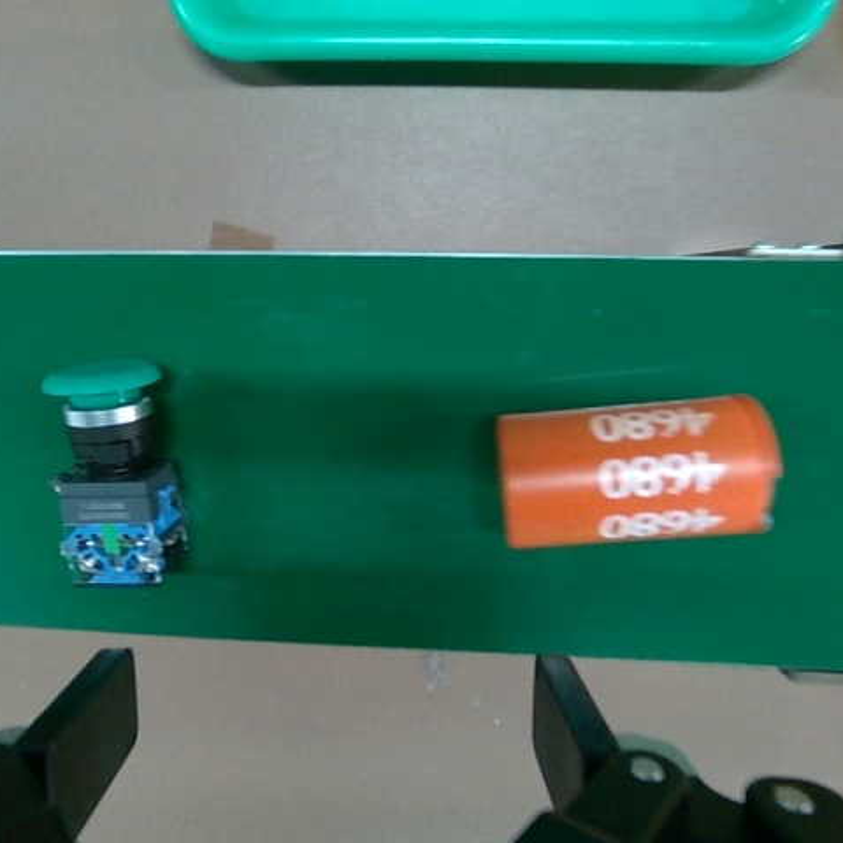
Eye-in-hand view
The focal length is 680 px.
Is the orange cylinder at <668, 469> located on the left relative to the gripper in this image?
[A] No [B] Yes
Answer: A
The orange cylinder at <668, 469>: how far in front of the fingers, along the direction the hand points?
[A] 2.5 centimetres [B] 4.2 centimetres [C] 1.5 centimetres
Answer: B
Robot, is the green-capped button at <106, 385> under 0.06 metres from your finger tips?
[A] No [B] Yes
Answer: A
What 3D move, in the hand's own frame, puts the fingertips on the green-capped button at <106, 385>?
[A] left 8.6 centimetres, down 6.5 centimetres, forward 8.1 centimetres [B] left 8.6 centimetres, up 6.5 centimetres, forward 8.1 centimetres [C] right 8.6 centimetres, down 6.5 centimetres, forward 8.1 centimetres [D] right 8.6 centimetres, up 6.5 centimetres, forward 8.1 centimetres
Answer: B
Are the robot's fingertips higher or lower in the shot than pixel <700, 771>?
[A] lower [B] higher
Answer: B
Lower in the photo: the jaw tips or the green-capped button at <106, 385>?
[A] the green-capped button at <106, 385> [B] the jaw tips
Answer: B
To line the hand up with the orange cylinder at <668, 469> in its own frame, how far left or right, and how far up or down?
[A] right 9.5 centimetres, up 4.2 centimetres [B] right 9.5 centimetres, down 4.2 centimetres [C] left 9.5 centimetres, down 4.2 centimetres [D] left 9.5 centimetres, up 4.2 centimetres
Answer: A
